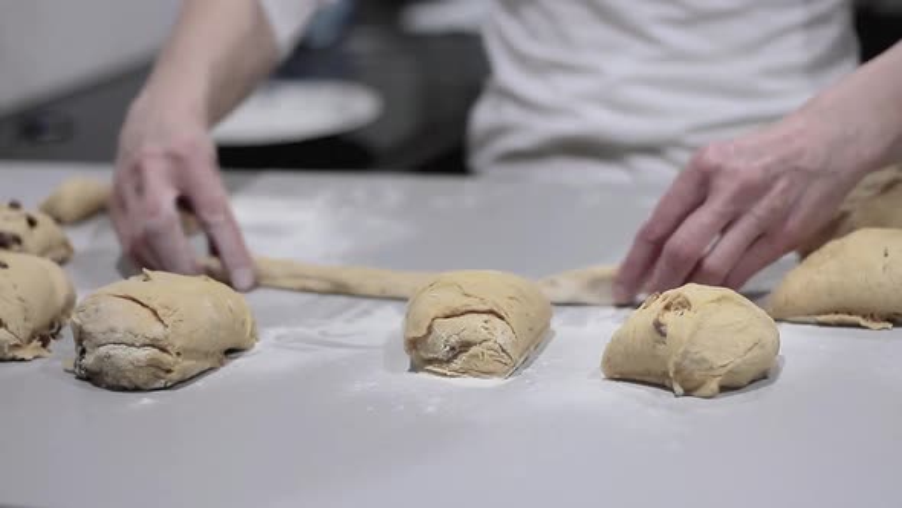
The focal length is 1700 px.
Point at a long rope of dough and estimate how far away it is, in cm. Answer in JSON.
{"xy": [329, 279], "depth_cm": 111.1}
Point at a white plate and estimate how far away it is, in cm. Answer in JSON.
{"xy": [298, 112], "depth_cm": 162.6}
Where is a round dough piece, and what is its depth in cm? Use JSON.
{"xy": [158, 331], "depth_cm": 97.3}
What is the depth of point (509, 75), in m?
1.323
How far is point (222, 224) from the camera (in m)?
1.128
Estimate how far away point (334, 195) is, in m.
1.290
